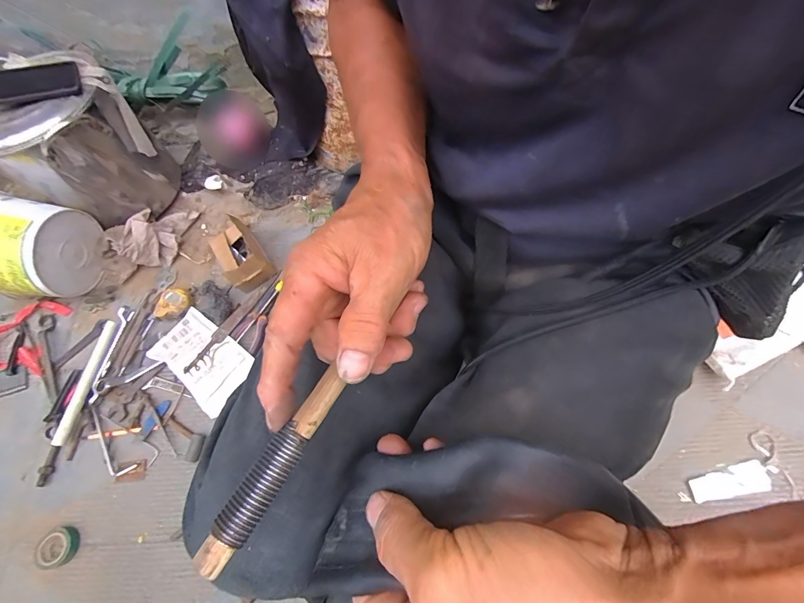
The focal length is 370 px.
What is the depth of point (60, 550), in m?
0.578
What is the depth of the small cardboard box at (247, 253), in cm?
78.0
